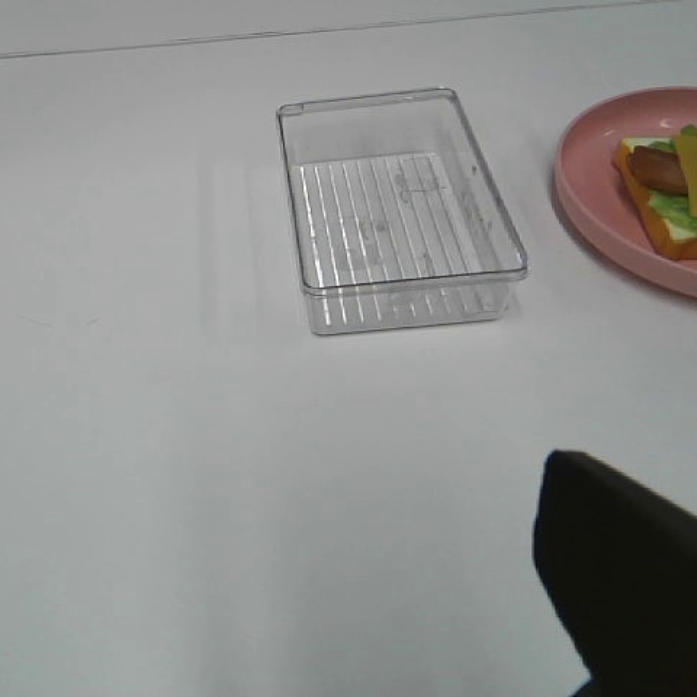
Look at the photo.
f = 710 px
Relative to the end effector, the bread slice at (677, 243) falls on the right.
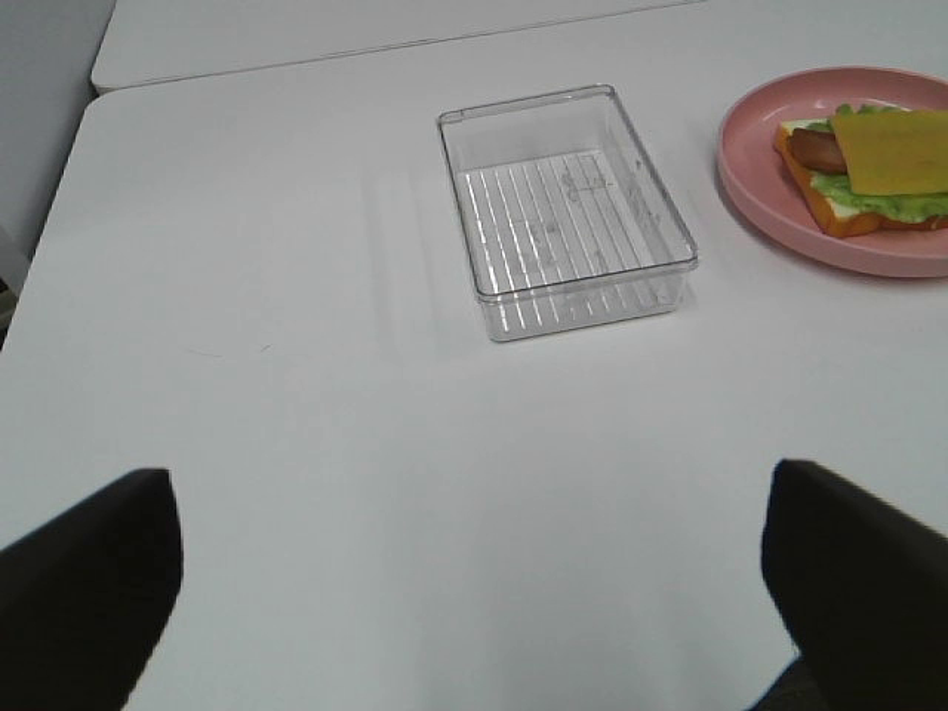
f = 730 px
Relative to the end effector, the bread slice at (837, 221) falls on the right.
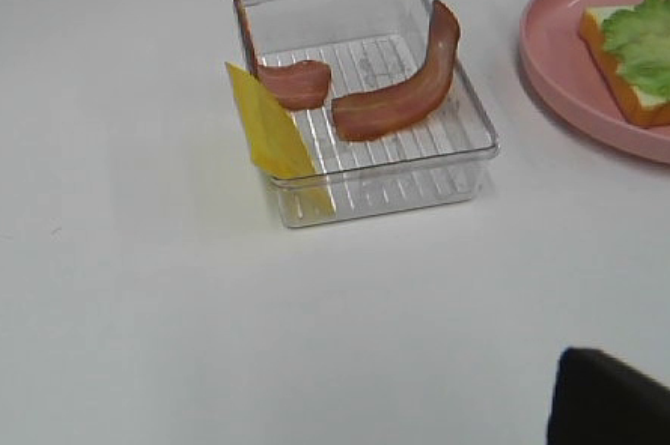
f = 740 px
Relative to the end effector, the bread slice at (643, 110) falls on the right.
